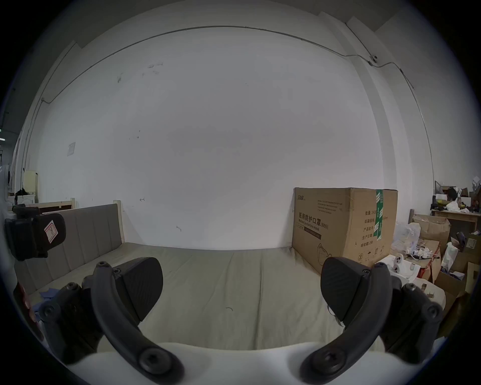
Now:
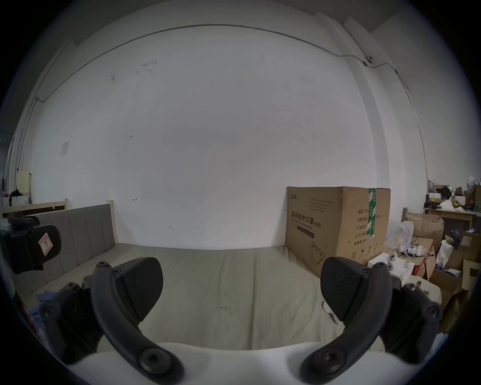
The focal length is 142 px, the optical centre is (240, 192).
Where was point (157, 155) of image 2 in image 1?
[164, 156]
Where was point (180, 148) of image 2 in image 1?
[187, 149]
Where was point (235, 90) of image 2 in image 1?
[242, 90]
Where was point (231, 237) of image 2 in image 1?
[237, 238]
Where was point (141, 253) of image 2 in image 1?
[145, 253]
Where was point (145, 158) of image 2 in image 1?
[153, 158]
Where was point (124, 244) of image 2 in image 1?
[131, 243]
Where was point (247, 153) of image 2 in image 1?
[254, 154]
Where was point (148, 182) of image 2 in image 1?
[155, 182]
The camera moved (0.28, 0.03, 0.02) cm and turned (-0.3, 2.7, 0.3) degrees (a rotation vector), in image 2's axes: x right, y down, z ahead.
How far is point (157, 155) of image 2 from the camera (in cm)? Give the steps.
Same point in image 1: (164, 156)
Lens distortion: too large to triangulate
Depth by eye ≈ 97.9 cm
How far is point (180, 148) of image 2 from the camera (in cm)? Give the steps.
Same point in image 1: (187, 149)
Lens distortion: too large to triangulate
Depth by eye ≈ 100.2 cm
